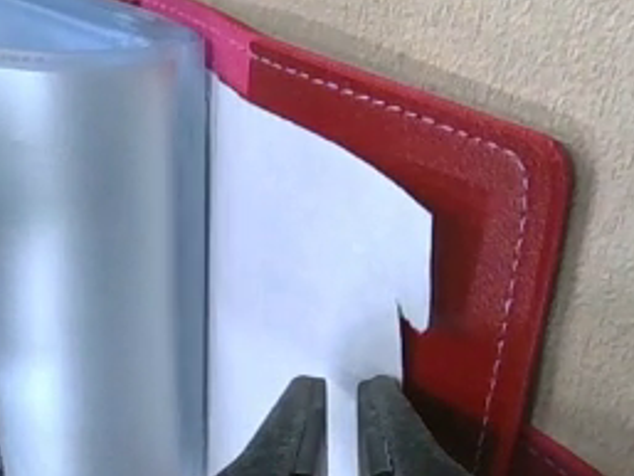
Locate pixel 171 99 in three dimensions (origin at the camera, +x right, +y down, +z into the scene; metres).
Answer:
(-0.024, -0.023, 0.163)

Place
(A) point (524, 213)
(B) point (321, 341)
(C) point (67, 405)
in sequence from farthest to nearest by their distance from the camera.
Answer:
(C) point (67, 405) > (B) point (321, 341) > (A) point (524, 213)

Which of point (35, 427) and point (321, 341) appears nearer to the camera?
point (321, 341)

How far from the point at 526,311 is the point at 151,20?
9.0cm

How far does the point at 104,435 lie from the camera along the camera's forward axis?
0.182 m

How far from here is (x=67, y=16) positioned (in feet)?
0.615

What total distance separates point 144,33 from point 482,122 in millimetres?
73

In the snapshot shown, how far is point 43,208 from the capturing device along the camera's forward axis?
0.165 meters

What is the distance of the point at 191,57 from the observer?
164mm

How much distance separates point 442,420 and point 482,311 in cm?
1.9

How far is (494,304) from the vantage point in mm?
127

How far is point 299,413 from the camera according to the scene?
0.403ft

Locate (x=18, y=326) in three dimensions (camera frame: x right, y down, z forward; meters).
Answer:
(-0.054, 0.016, 0.176)

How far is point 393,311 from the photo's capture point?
0.141m

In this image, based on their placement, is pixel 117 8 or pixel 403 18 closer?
pixel 403 18

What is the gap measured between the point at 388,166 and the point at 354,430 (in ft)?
0.151

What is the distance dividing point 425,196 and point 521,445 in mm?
37

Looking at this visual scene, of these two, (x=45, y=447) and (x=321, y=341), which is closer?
(x=321, y=341)

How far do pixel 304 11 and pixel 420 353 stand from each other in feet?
0.183

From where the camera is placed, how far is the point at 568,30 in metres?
0.115

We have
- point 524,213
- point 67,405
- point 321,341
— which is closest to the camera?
point 524,213

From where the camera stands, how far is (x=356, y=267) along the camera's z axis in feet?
0.479

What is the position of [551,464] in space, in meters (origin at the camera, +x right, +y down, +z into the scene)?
(0.031, 0.031, 0.128)
